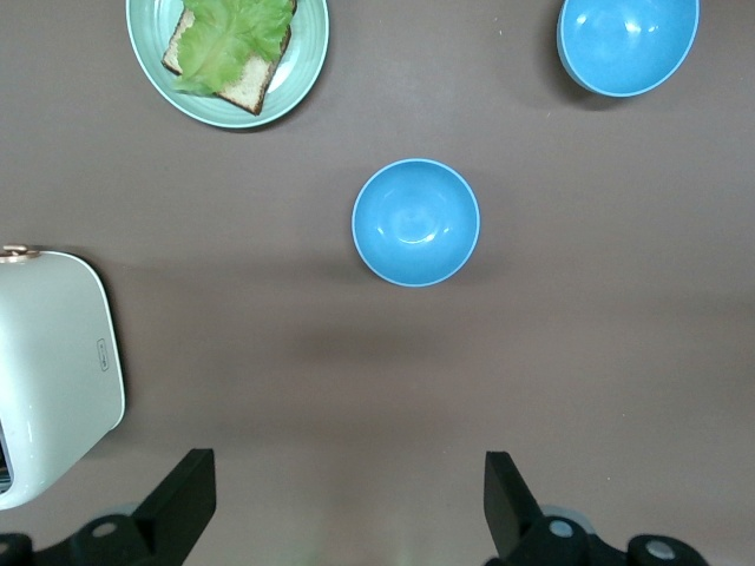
[INFO] forward distance from the jaw tips along the tool axis to the blue bowl seen at (415, 218): 35.9 centimetres.
[INFO] the lettuce leaf fingertip range: 44.5 centimetres.
[INFO] tool-frame up/down offset to the blue bowl seen at (415, 218): 10.9 centimetres up.
[INFO] lateral gap from the jaws to the blue bowl seen at (415, 218): 4.8 centimetres right.
